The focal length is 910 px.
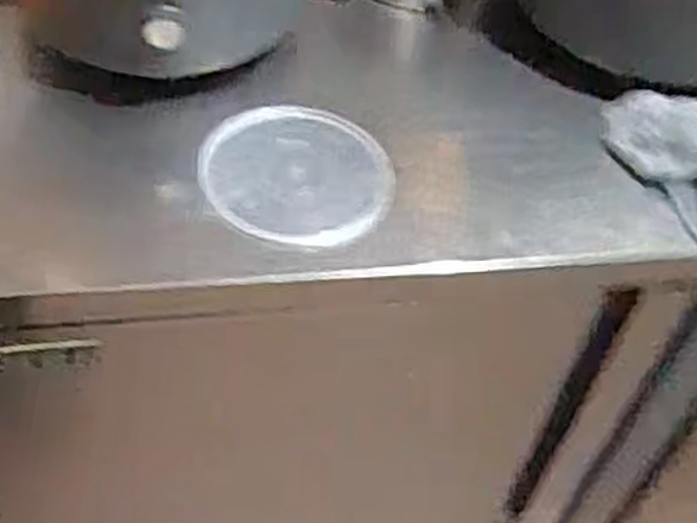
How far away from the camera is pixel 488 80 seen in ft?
3.433

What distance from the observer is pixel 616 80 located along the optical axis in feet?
3.231

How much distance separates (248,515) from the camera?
1.166m

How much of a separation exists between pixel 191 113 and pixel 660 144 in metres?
0.465

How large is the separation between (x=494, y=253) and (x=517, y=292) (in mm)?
54

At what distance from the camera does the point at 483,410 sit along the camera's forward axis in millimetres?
1059

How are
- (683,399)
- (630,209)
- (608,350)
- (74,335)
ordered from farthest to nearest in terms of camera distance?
(683,399) → (608,350) → (630,209) → (74,335)

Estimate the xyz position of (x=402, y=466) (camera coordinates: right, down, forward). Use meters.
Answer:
(0.063, 0.244, 1.134)

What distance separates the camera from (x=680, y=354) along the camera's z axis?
3.326 ft

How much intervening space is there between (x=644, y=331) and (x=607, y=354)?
53 millimetres

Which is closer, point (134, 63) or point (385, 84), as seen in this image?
point (134, 63)

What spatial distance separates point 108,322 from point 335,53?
0.465 metres

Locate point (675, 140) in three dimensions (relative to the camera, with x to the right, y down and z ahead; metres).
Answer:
(0.317, -0.120, 0.897)

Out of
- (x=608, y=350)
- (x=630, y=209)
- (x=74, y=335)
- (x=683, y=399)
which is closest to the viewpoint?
(x=74, y=335)

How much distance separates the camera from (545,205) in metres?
0.896

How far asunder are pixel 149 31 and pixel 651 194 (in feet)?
1.648

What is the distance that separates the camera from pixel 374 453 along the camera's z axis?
1114 mm

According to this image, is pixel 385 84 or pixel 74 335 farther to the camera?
pixel 385 84

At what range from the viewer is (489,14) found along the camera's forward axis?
1014mm

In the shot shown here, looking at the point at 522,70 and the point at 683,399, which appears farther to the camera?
the point at 683,399

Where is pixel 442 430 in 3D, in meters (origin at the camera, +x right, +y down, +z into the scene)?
(0.108, 0.193, 1.090)

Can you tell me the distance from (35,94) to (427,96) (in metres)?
0.447

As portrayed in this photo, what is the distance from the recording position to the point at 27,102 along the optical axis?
0.974m
